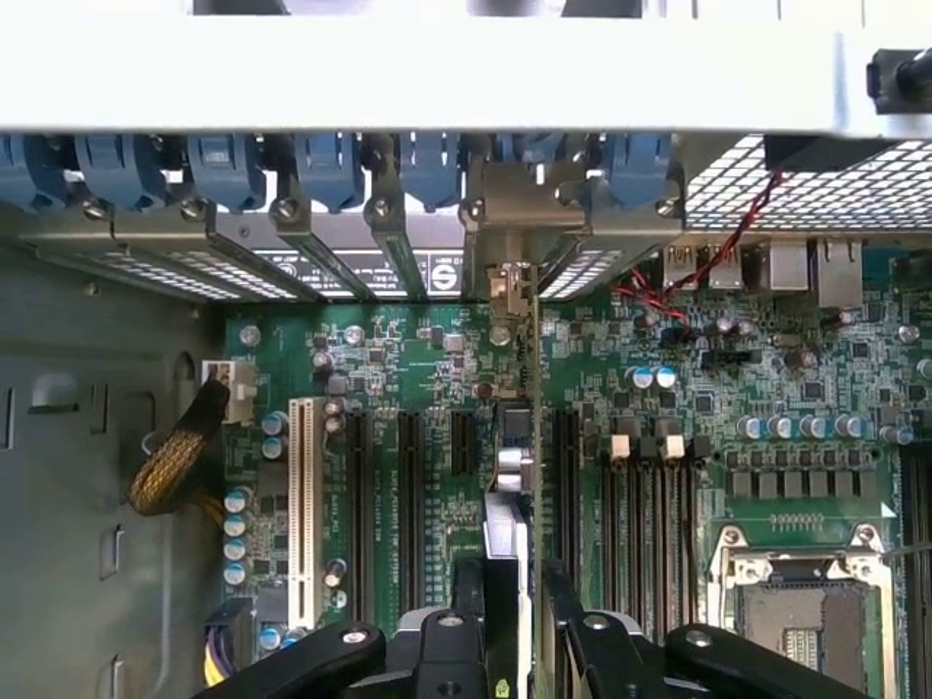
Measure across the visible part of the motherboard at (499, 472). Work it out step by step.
True size ≈ 27.7 cm
Edge pixels: (225, 468), (907, 479)
Size in the image = √((907 − 225)² + (479 − 468)²) = 682 px
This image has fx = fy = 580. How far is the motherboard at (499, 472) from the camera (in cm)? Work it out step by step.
Depth = focal length × true size ÷ size in the image = 580 × 27.7 ÷ 682 = 23.6 cm
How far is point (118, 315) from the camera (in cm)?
17.1
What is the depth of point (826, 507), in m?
0.23
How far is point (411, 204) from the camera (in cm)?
12.3
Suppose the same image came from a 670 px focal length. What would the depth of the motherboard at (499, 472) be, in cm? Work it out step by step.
Depth = focal length × true size ÷ size in the image = 670 × 27.7 ÷ 682 = 27.2 cm
